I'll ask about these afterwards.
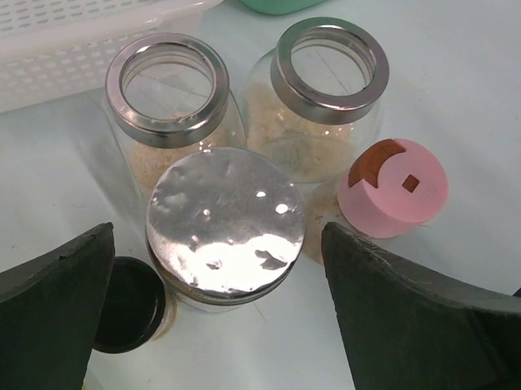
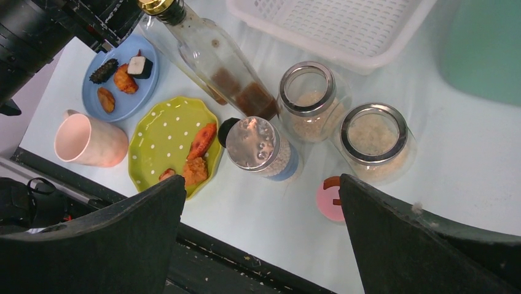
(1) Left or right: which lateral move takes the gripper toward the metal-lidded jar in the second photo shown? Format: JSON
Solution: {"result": "right"}
